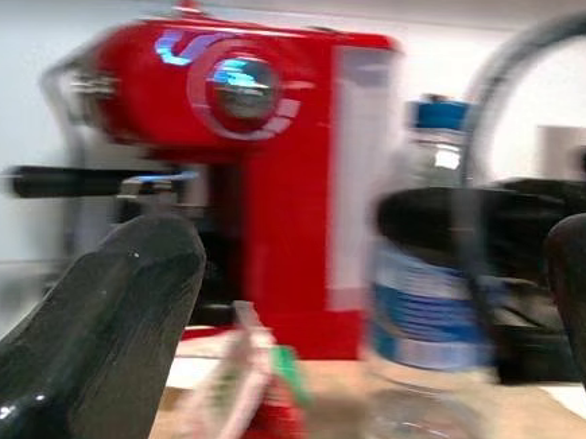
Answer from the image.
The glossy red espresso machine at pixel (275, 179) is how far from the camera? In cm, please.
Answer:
Approx. 41.1 centimeters
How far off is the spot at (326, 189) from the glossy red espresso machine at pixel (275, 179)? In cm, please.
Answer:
Approx. 4.0 centimeters
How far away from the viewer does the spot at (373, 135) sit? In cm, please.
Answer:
Approx. 43.0 centimeters
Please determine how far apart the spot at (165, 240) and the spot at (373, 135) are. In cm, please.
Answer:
Approx. 36.4 centimeters
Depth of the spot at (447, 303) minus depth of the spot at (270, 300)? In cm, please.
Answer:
Approx. -21.3 centimeters
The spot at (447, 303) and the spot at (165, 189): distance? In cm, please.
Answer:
Approx. 27.9 centimeters
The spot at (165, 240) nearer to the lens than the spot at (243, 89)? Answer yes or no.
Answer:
Yes
